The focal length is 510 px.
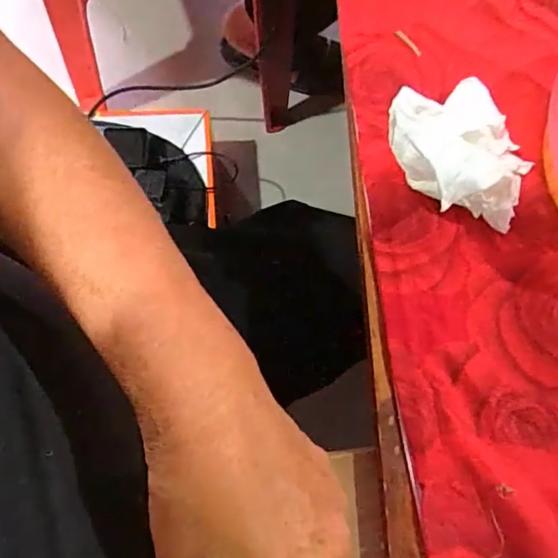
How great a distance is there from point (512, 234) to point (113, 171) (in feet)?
0.778

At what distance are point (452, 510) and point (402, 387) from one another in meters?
0.071

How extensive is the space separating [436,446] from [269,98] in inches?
27.90

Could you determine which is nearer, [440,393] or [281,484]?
[281,484]

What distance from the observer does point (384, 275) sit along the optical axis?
0.313m

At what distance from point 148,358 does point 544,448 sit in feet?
0.783

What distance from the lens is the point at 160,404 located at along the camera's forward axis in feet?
0.597

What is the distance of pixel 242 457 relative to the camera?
7.40 inches

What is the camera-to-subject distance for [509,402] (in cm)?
29.9

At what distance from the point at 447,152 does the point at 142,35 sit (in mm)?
764

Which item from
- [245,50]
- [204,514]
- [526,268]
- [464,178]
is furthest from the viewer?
[245,50]

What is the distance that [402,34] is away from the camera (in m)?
0.344

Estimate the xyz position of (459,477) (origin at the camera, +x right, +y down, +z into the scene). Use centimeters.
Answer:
(10.1, 11.1, 28.8)

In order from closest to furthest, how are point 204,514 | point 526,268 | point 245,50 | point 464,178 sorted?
point 204,514 < point 464,178 < point 526,268 < point 245,50

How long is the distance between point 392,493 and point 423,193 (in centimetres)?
18.0

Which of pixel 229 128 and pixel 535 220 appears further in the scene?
pixel 229 128

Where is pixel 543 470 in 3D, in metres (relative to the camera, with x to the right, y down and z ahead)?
(0.151, 0.109, 0.292)

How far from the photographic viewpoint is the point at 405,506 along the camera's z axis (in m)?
0.289

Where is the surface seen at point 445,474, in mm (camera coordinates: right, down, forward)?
(94, 110, 288)

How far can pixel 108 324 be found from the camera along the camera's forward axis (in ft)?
0.629

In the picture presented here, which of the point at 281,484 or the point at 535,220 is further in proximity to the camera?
the point at 535,220

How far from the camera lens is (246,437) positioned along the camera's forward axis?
0.190 meters

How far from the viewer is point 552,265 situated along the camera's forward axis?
313 millimetres
